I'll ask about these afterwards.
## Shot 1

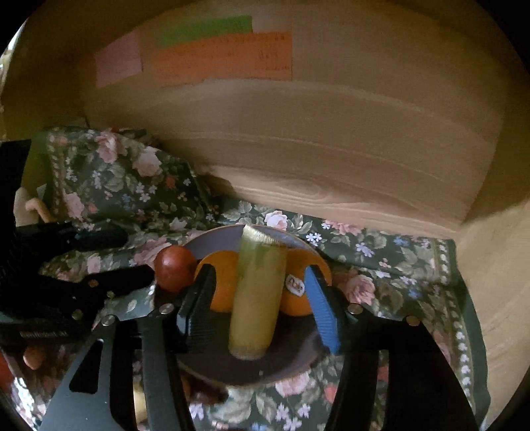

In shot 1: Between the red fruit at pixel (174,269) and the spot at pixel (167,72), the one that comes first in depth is the red fruit at pixel (174,269).
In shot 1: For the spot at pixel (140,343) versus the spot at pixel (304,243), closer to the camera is the spot at pixel (140,343).
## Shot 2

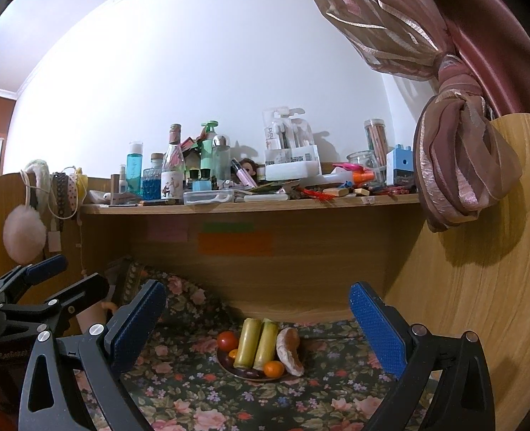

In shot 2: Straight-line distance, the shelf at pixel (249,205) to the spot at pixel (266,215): 215 mm.
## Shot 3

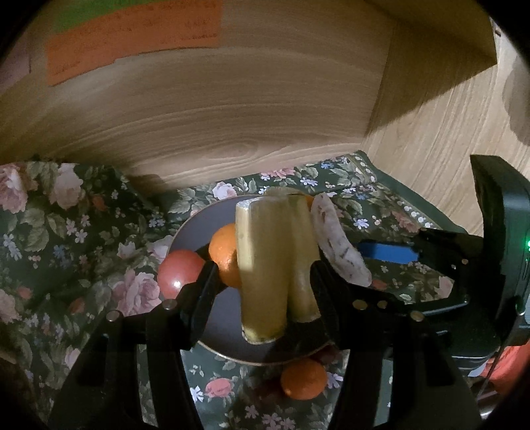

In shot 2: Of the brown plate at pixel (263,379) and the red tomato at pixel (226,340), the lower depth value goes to the brown plate.
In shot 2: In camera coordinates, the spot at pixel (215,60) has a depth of 561 mm.
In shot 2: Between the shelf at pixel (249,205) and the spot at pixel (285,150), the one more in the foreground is the shelf at pixel (249,205).
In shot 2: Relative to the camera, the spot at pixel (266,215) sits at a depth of 561 mm.
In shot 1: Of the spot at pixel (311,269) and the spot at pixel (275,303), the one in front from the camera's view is the spot at pixel (311,269).
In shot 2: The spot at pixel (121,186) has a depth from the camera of 434 mm.
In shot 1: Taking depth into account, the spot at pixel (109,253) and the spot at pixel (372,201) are 396 mm apart.
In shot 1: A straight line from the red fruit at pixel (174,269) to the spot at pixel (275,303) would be 103 mm long.
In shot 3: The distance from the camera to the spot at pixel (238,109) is 239 mm.
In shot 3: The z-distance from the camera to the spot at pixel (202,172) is 276 mm.
